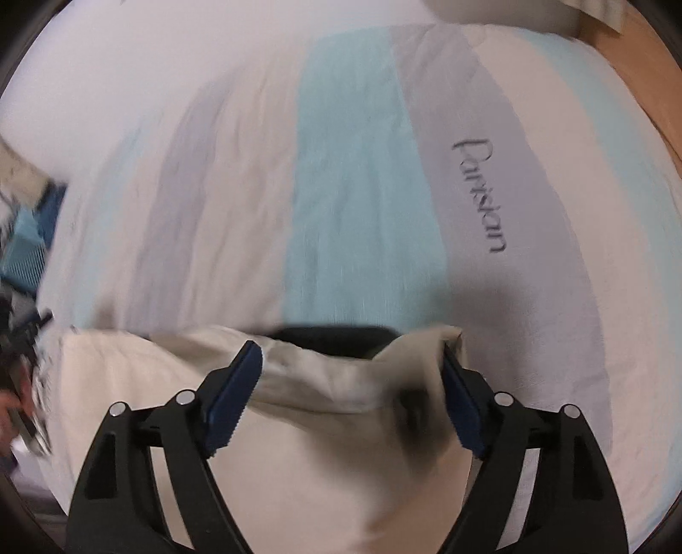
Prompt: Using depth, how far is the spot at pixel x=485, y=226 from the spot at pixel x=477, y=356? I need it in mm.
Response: about 118 millimetres

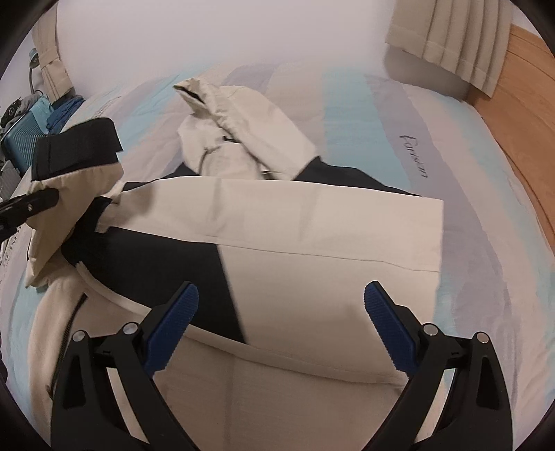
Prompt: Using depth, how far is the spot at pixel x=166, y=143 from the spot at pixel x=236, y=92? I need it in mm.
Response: about 190 millimetres

